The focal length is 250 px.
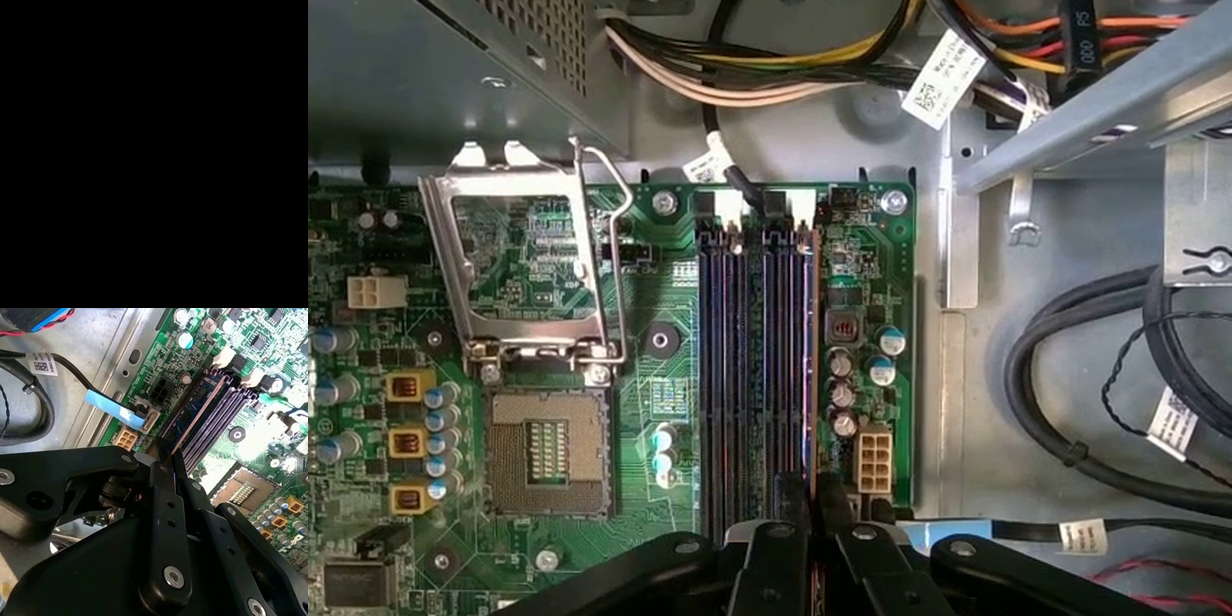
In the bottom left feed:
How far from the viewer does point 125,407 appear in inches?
5.77

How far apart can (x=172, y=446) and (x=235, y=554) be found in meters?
0.09

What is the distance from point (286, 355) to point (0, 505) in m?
0.17

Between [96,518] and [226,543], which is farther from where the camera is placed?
[96,518]

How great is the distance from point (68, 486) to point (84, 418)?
10.6 centimetres

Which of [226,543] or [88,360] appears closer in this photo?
[226,543]

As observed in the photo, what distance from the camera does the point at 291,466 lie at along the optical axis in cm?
19.4

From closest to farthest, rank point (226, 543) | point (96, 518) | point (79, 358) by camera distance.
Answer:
point (226, 543), point (79, 358), point (96, 518)

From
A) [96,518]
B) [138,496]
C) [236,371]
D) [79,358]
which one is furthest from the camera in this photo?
[96,518]

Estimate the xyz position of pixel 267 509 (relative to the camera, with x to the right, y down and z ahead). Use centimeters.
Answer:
(9.6, 4.0, 21.5)

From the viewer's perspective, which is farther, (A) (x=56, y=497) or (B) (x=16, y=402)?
(B) (x=16, y=402)

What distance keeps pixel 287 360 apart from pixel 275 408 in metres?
0.03

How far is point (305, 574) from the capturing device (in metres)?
0.26

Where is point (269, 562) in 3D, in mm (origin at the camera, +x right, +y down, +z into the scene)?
(41, 36, 90)

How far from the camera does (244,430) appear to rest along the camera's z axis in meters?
0.18

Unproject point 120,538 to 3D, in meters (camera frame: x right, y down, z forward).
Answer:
(-0.010, 0.023, 0.076)

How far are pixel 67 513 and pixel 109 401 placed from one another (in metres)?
0.07

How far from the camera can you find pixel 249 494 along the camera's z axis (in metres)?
0.20

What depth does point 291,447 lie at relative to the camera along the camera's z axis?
18.5 centimetres

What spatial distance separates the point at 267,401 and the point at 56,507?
149 mm

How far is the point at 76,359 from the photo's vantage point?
0.16 m

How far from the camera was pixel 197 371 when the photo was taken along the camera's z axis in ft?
0.51
